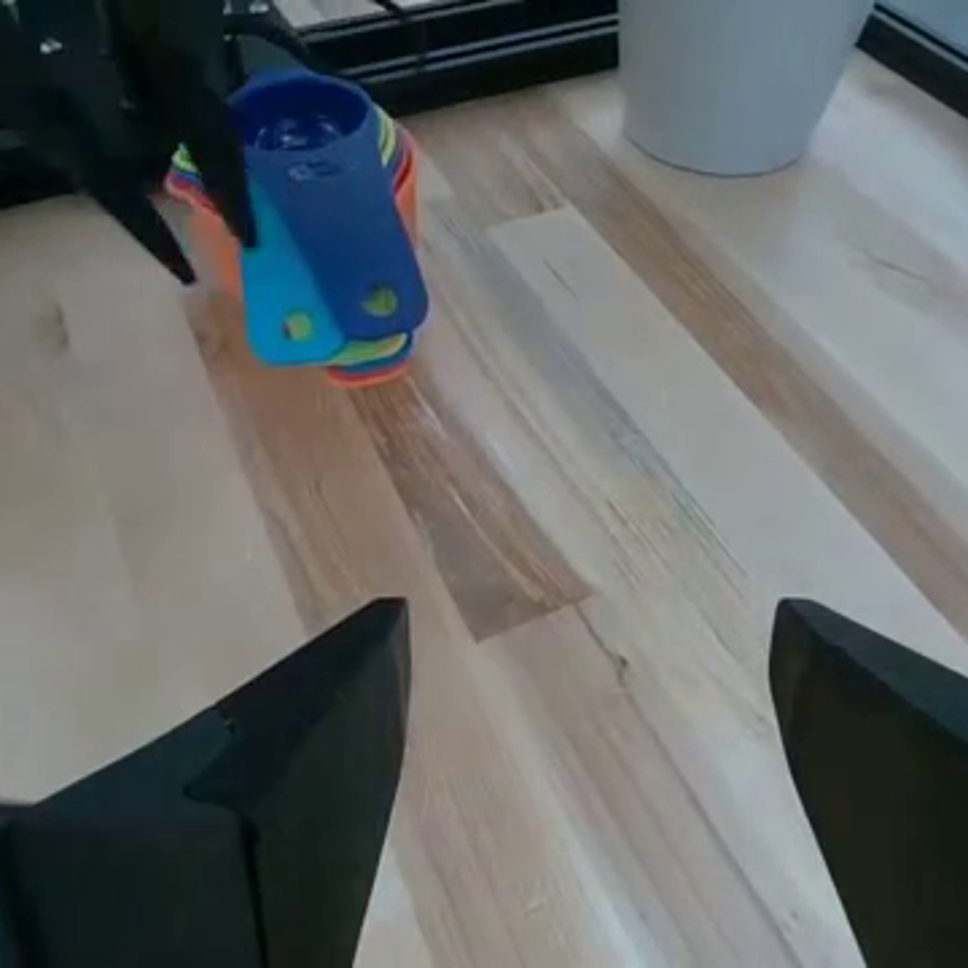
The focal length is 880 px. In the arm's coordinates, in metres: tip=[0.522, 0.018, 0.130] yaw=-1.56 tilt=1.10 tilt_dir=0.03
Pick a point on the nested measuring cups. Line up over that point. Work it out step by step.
Nested measuring cups: at (315, 229)
Where the gripper would land: (579, 946)
Gap right in the picture ≈ -0.071 m
Gap up in the picture ≈ 0.167 m
Picture right, in the arm's axes = (cos(yaw), sin(yaw)) = (cos(-1.56), sin(-1.56)) = (0.011, -1.000)
Picture up, in the arm's axes = (-sin(yaw), cos(yaw)) = (1.000, 0.011)
Move = gap right × picture right + gap up × picture up = -0.071 × (0.011, -1.000) + 0.167 × (1.000, 0.011) = (0.166, 0.073) m
New position = tip + move = (0.522, 0.018) + (0.166, 0.073) = (0.688, 0.091) m
Length of the move = √(0.166² + 0.073²) = 0.181 m
Lined up to begin with (within 0.02 m)? 0.181 ≥ 0.02, so no
